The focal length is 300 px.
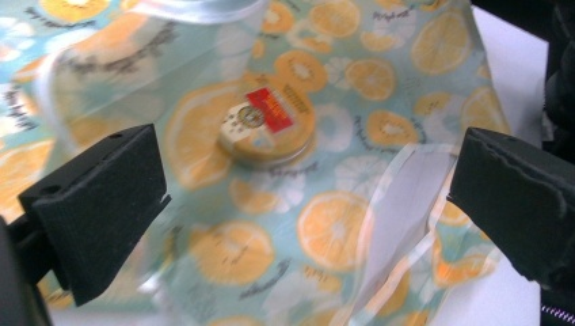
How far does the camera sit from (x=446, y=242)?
20.9cm

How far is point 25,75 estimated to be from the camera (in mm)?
190

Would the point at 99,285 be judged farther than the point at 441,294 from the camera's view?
No

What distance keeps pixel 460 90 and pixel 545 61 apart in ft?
0.762

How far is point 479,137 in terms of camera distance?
0.076 m

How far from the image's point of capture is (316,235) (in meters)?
0.191

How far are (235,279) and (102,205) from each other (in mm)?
100

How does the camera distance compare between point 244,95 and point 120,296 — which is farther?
point 244,95

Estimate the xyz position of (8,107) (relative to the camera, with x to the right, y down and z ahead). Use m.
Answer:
(-0.174, -0.034, 0.183)

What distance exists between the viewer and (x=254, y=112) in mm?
201

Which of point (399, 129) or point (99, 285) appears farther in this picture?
point (399, 129)

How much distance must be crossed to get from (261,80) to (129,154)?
0.156 metres

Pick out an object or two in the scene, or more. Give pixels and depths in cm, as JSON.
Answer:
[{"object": "round tin", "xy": [267, 128], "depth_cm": 19.6}]

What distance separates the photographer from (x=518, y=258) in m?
0.066

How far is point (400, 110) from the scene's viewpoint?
26.4 centimetres

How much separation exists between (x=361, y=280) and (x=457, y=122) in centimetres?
16.1

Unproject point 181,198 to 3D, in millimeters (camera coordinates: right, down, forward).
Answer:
(-66, 22, 183)

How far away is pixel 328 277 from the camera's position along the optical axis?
16.7 cm
